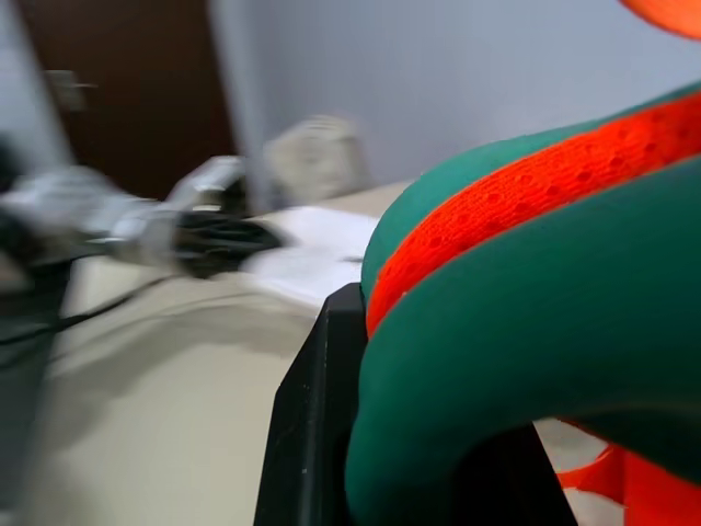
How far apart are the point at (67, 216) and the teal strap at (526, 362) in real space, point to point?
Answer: About 38.6cm
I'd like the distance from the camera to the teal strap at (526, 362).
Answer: About 4.5cm
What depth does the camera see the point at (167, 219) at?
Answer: About 33.7cm
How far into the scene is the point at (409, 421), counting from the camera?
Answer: About 5.1cm
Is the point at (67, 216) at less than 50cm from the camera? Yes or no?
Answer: Yes
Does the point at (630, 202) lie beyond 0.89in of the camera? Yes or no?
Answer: Yes
